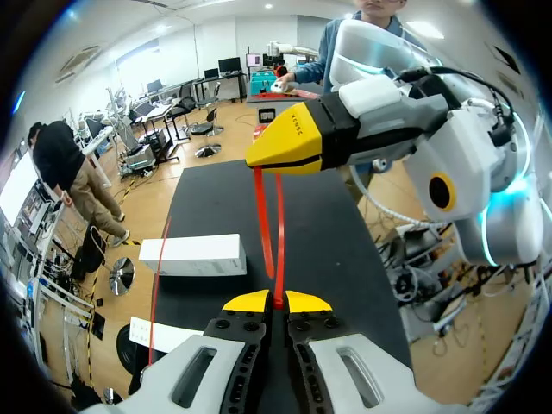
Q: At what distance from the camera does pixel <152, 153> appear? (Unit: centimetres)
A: 202.9 cm from the camera.
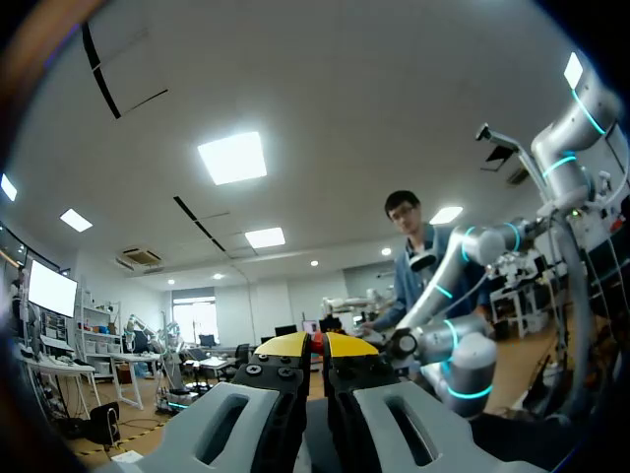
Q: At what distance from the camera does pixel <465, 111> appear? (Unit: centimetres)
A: 149.7 cm from the camera.
